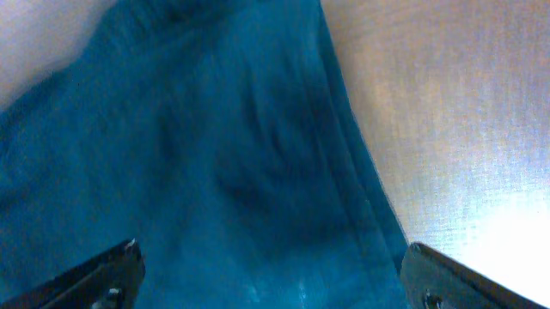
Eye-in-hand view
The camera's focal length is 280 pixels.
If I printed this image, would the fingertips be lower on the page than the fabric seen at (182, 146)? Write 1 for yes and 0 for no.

1

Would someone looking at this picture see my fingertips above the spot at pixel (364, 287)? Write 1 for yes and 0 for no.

1

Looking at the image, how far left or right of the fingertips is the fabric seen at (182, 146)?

left: 64 mm

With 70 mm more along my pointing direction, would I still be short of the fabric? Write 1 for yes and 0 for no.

1

